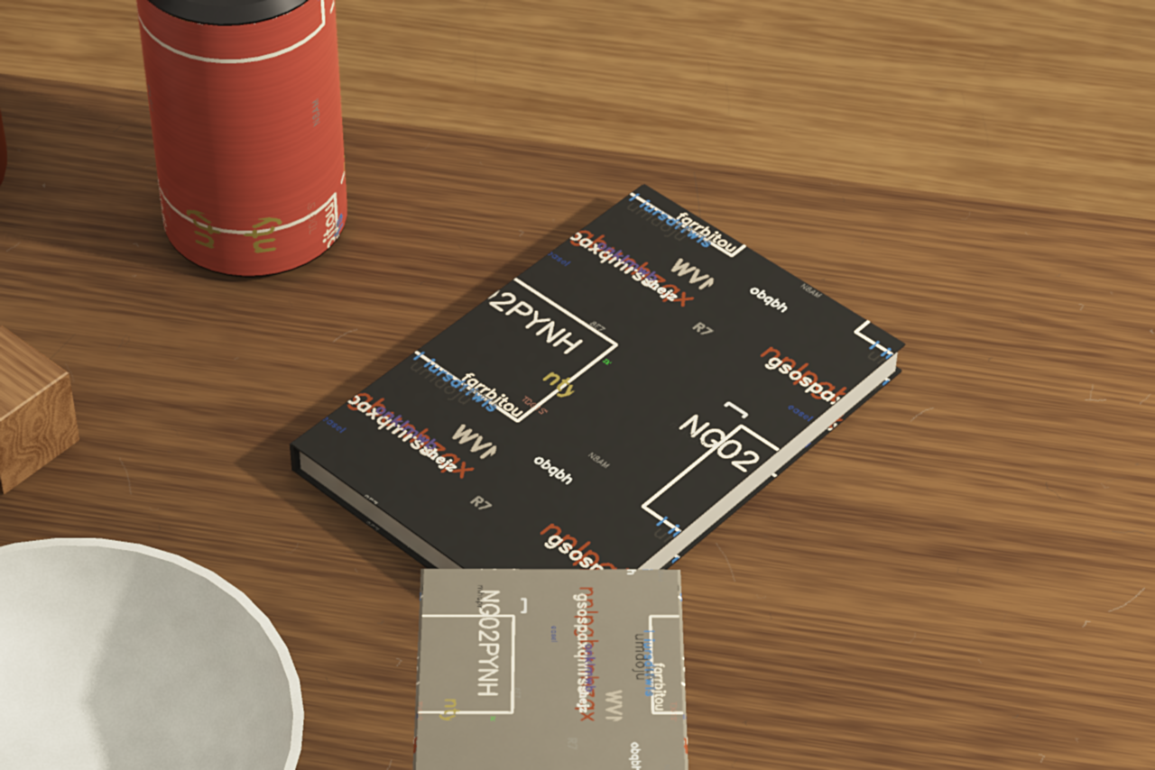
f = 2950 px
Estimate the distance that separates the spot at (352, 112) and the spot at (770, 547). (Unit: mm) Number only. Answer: 1507
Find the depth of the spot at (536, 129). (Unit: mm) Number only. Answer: 2406
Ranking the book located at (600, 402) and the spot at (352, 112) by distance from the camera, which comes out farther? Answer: spot at (352, 112)
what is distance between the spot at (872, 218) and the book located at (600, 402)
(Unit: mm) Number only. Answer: 147
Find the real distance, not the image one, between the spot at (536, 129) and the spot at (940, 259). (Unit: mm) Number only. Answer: 1371
